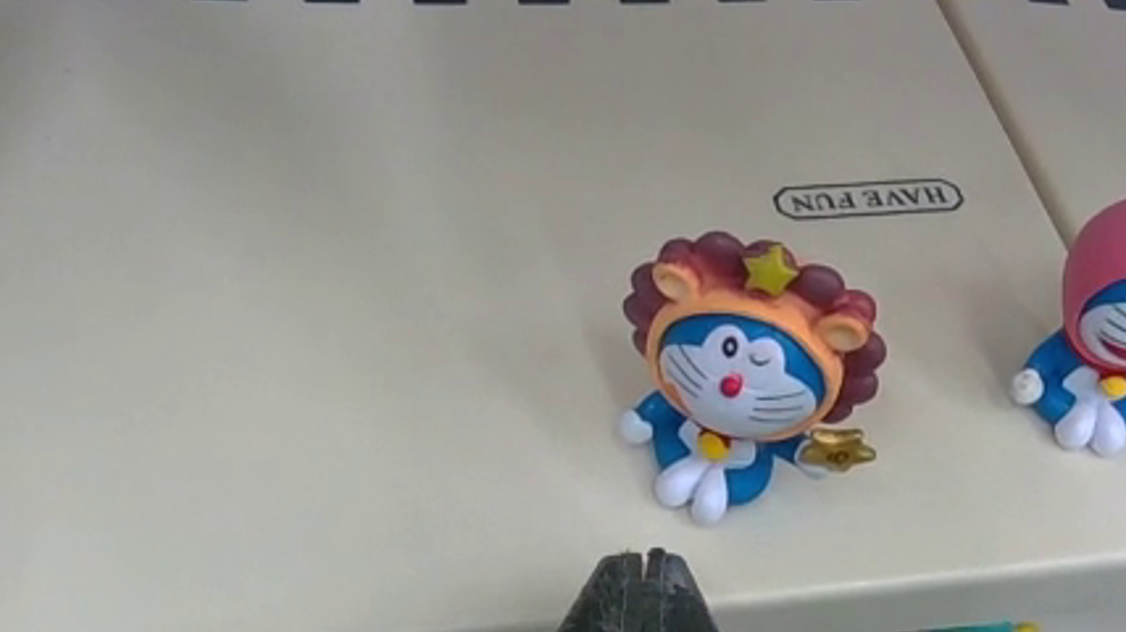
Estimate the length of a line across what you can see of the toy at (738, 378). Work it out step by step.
Real size: about 3.4 cm
Endpoints: (650, 375), (876, 385)
Size in pixels = sqrt((876 - 650)^2 + (385 - 375)^2) = 226 px
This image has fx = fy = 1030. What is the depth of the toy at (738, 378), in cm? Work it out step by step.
Depth = focal length * real size / size in pixels = 1030 * 3.4 / 226 = 15.5 cm
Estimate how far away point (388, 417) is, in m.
0.174
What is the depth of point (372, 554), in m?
0.160
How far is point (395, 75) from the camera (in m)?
0.223
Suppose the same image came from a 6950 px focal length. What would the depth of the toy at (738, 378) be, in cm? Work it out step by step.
Depth = focal length * real size / size in pixels = 6950 * 3.4 / 226 = 104.6 cm
